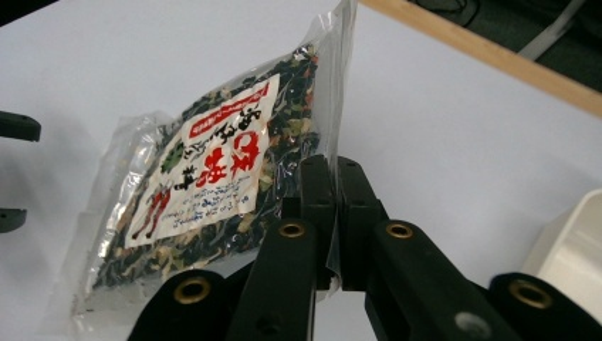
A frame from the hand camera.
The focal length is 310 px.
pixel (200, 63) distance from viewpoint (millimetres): 346
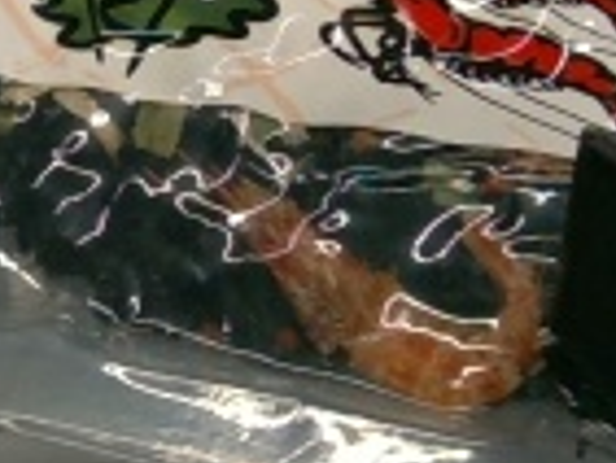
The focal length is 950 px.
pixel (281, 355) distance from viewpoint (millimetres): 99
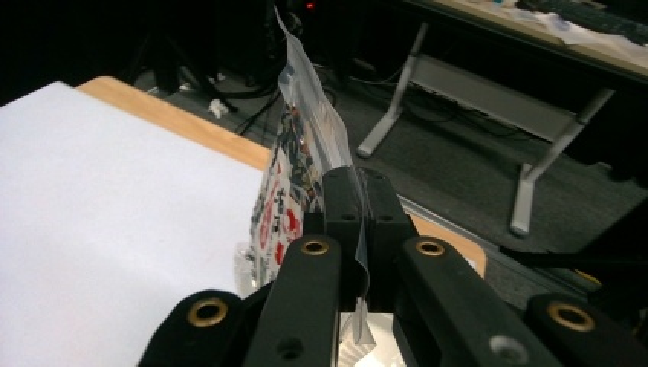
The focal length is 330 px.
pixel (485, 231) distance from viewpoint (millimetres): 1346
